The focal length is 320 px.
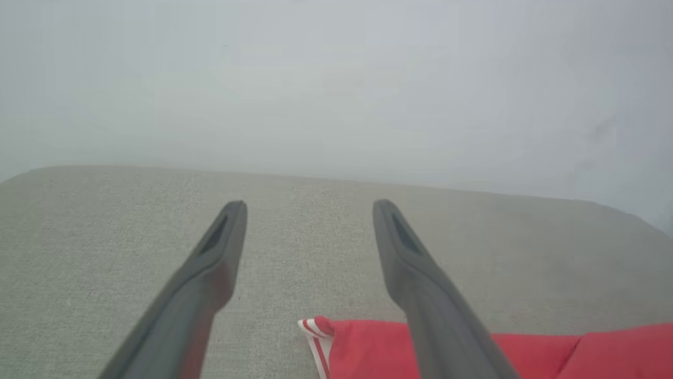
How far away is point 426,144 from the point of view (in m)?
0.69

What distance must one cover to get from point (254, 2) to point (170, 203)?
352 mm

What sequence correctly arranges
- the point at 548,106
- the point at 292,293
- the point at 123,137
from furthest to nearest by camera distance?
1. the point at 548,106
2. the point at 123,137
3. the point at 292,293

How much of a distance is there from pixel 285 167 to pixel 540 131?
568mm

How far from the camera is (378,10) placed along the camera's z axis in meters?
0.55

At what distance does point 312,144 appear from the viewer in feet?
2.14

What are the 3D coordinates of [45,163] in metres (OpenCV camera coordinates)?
(-0.568, -0.050, 0.586)

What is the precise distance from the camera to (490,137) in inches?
28.01

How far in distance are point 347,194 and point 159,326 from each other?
430 mm

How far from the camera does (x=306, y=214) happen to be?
41.4 centimetres

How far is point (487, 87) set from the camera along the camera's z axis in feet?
2.13

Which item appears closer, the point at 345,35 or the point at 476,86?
the point at 345,35

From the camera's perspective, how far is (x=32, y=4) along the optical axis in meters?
0.46

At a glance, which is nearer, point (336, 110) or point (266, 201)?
point (266, 201)

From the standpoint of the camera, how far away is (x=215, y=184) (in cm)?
44.7

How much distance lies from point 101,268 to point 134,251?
1.24 inches

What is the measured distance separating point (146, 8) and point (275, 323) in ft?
1.72

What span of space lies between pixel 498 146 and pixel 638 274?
370mm

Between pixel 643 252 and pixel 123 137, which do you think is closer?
pixel 643 252

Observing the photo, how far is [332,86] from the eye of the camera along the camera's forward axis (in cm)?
59.9

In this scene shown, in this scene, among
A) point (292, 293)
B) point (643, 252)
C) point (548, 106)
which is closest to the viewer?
point (292, 293)

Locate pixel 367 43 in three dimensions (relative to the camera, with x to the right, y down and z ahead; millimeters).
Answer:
(56, -259, 570)

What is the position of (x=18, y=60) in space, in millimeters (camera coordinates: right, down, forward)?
(-536, -217, 492)
